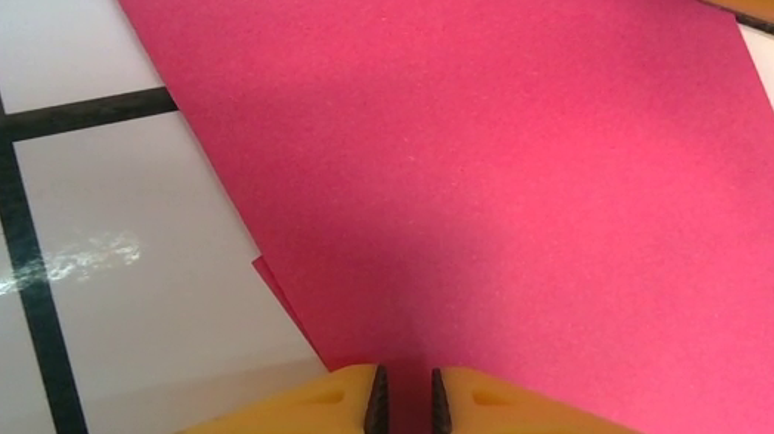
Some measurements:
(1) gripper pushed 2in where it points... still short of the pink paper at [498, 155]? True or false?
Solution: False
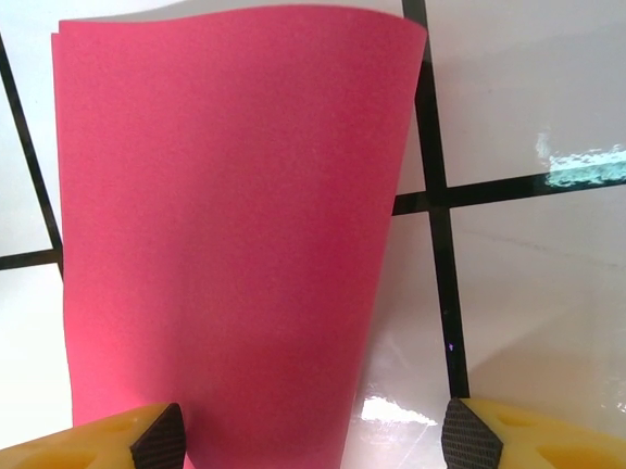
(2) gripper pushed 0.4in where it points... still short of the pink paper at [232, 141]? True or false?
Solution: True
